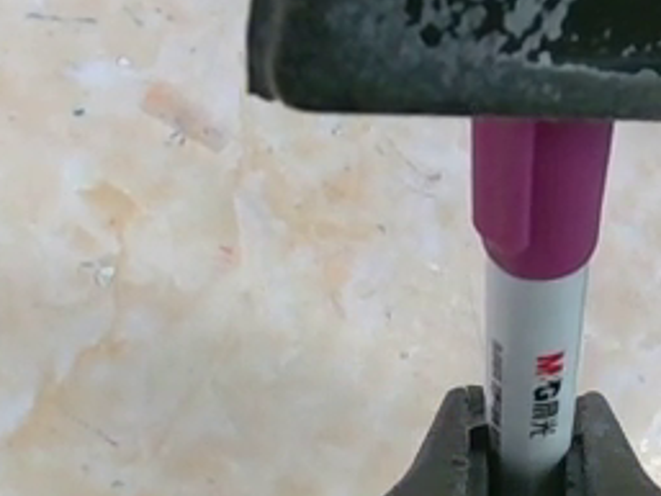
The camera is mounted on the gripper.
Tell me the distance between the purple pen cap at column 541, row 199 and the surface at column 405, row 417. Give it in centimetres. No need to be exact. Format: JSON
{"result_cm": 29}
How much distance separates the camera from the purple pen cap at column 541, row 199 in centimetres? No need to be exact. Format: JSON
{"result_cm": 9}
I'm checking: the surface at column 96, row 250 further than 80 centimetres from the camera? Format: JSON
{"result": false}
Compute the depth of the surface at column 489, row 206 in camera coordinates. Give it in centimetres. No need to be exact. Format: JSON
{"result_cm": 9}
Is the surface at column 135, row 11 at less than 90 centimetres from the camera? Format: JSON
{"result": true}
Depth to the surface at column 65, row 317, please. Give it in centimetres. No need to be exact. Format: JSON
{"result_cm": 37}
